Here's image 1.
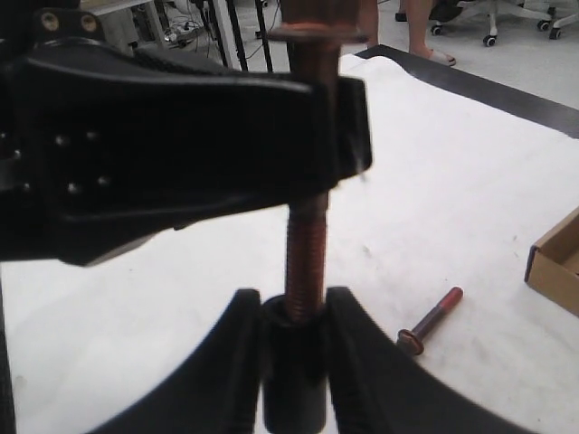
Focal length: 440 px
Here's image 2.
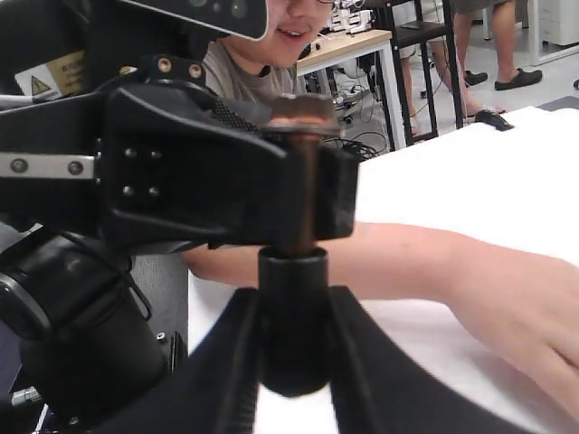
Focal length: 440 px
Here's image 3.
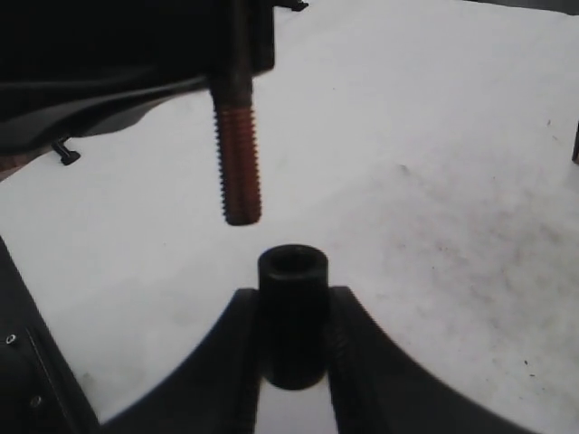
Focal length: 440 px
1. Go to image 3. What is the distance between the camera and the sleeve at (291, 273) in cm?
10.7 centimetres.
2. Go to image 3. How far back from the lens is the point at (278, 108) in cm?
52.0 centimetres.
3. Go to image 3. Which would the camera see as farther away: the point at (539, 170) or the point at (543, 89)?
The point at (543, 89).
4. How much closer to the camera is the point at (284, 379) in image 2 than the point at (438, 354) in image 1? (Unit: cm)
20.9 centimetres.
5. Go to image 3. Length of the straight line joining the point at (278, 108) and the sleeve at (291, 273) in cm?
43.1 centimetres.
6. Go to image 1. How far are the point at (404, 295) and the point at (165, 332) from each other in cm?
20.2 centimetres.
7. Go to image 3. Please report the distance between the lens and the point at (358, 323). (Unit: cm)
9.4 centimetres.
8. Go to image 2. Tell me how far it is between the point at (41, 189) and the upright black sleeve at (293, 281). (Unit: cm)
9.3 centimetres.
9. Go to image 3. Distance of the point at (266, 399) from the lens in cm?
28.9 centimetres.
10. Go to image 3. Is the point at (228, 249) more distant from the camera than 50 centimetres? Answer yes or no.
No.
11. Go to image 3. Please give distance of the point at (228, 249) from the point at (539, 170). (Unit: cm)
26.5 centimetres.
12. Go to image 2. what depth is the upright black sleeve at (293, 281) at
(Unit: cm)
10.8 centimetres.
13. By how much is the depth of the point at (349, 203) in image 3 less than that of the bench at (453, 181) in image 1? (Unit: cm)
8.7 centimetres.
